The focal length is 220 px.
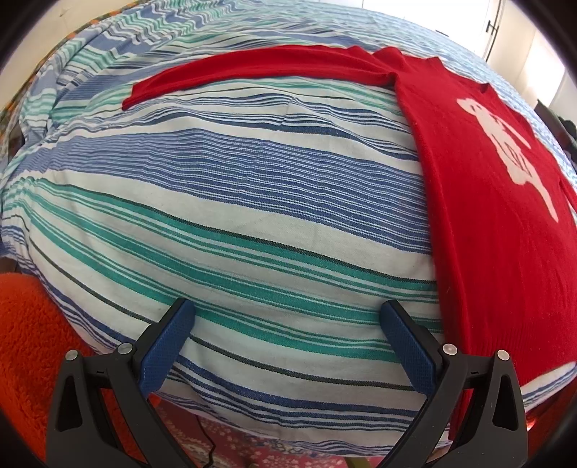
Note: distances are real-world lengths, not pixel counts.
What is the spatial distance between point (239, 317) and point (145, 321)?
0.05 meters

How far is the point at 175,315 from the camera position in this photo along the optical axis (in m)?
0.08

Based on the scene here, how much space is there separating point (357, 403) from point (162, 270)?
0.11m

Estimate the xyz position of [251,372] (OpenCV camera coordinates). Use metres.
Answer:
(-0.015, 0.059, 0.083)

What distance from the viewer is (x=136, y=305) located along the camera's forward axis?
0.293ft

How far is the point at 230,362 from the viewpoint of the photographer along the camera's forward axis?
8.4cm

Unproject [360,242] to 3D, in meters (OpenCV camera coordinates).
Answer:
(0.036, 0.002, 0.103)

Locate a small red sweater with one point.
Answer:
(479, 201)

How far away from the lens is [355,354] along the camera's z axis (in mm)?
85

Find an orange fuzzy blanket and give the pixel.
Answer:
(25, 342)

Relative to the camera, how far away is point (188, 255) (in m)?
0.10

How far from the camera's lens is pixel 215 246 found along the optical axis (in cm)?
10.2

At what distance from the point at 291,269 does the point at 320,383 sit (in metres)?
0.05

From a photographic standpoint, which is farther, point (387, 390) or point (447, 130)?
point (447, 130)

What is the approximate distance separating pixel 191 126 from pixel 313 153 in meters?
0.10

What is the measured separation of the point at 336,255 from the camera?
10.0cm

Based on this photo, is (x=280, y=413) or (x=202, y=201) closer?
(x=280, y=413)

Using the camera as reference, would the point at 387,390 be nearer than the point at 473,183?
Yes

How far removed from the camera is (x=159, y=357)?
0.214ft
